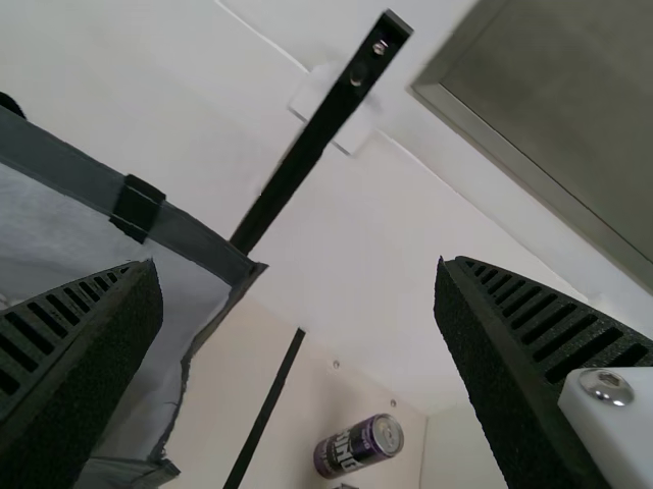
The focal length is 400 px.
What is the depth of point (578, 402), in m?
0.060
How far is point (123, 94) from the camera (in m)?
0.573
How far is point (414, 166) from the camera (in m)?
0.523
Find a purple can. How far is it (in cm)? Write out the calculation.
Position in the image: (372, 440)
Edge pixels: (350, 427), (365, 465)
Size in pixels = sqrt((365 - 350)^2 + (465 - 427)^2) = 41 px
Real size: about 5.4 cm
Distance from the camera = focal length * real size / size in pixels = 400 * 5.4 / 41 = 52.7 cm
